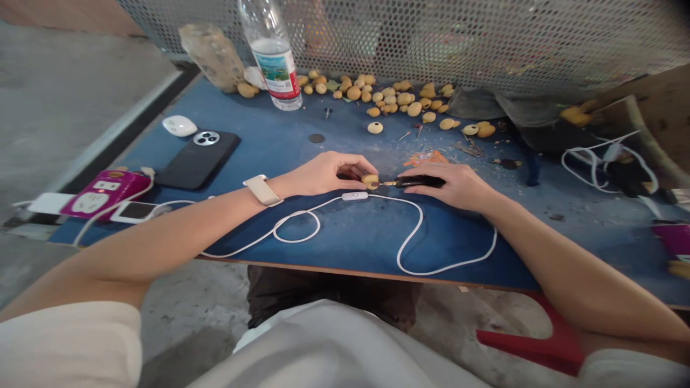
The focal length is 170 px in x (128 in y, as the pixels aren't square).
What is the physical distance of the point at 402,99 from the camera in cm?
38.0

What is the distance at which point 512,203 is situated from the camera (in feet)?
0.764

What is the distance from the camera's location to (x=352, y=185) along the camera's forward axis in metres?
0.268

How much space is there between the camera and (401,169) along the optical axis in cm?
32.4

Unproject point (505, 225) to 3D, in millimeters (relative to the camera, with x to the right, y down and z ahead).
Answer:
(233, 54, 239)

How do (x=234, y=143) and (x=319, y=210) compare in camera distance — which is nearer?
(x=319, y=210)

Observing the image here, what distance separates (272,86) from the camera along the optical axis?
317 millimetres

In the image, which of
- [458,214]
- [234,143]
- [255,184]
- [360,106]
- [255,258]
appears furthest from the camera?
[360,106]

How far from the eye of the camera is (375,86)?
0.427m

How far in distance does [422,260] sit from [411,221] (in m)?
0.079

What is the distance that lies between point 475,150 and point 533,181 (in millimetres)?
130

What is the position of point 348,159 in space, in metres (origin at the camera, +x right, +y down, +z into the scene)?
(0.009, -0.071, 0.244)

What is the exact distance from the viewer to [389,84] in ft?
1.400

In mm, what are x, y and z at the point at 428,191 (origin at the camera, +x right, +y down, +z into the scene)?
(139, -11, 271)

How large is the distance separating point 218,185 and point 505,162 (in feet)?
1.826

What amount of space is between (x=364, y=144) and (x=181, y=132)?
35.0 centimetres

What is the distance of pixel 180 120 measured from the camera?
0.320m

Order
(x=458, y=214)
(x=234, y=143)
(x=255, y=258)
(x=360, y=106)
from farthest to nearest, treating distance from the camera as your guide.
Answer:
(x=360, y=106) > (x=234, y=143) > (x=458, y=214) > (x=255, y=258)

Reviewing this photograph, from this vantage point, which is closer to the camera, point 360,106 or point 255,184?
point 255,184

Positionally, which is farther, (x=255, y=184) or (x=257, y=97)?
(x=257, y=97)

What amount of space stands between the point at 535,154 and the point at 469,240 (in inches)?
11.36

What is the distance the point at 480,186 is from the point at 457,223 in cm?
9.5

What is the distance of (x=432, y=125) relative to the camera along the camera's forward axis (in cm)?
38.1
